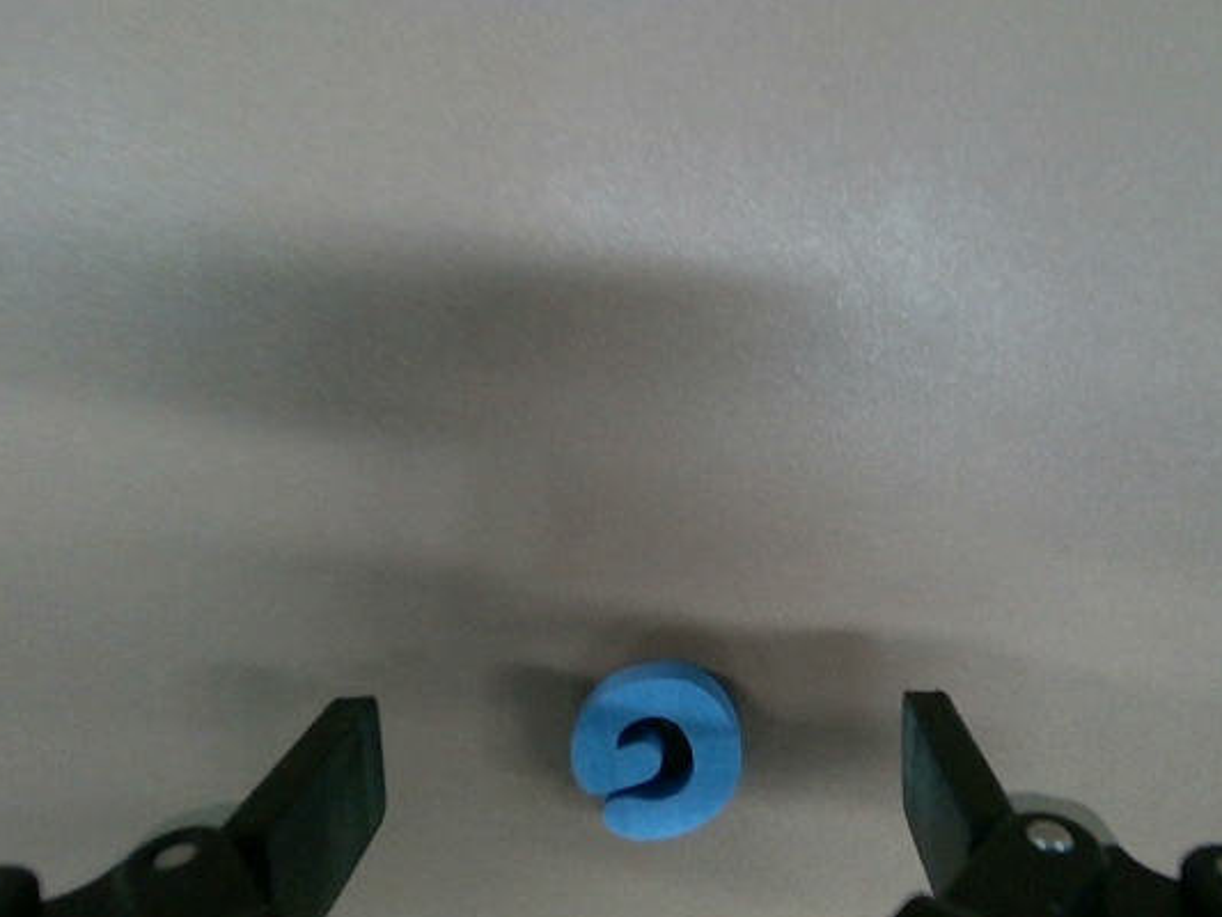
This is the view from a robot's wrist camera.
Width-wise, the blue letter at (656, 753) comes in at 32 mm.
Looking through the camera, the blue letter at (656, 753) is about 166 mm away.
